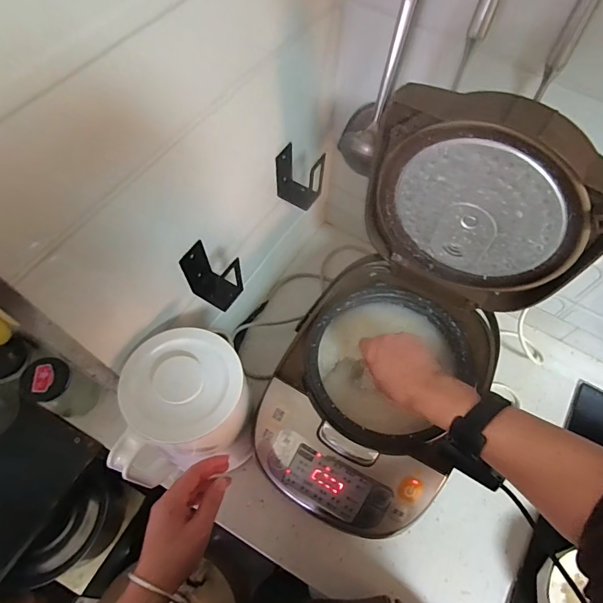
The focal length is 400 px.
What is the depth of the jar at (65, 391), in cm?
60.6
